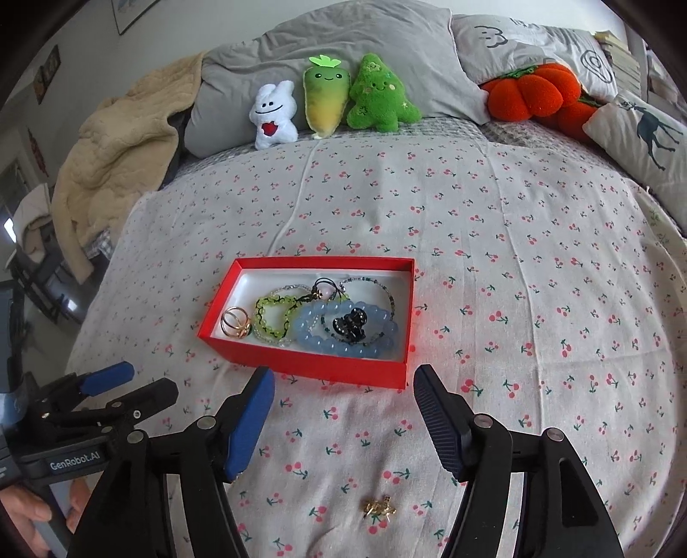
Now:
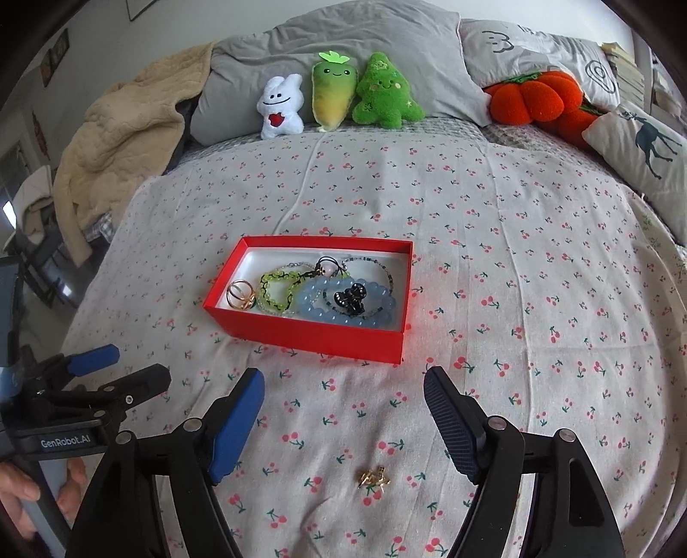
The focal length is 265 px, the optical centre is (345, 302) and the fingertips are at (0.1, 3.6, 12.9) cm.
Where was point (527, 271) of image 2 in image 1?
[535, 280]
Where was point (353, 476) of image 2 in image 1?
[358, 505]
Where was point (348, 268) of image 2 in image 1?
[347, 289]
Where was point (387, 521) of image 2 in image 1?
[393, 549]
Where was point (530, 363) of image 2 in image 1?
[541, 382]
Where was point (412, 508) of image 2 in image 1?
[419, 535]
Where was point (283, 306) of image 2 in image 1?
[279, 333]
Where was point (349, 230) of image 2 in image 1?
[347, 245]
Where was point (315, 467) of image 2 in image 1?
[320, 497]
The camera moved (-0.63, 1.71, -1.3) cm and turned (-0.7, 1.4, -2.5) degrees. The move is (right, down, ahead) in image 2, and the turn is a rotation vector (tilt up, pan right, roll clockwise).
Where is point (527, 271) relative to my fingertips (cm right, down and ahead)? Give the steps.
Same point in image 1: (535, 280)
Lens distortion: too large to triangulate
Estimated depth ~ 24.6 cm
Right of the camera ~ 20.5 cm
Down from the camera ~ -3.5 cm
Offset = (right, down, depth) - fingertips = (20.5, -3.5, 24.6) - (0.1, 3.6, 12.9) = (20.4, -7.1, 11.7) cm
Between the fingers? no
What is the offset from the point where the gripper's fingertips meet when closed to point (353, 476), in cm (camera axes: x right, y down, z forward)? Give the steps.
Same point in image 1: (358, 505)
Lens distortion: too large to triangulate
Estimated depth ~ 16.6 cm
Right of the camera ~ 0.6 cm
Down from the camera ~ 13.0 cm
Offset = (right, down, depth) - fingertips = (0.6, 13.0, 16.6) - (0.1, 3.6, 12.9) = (0.5, 9.4, 3.7) cm
Between the fingers? no
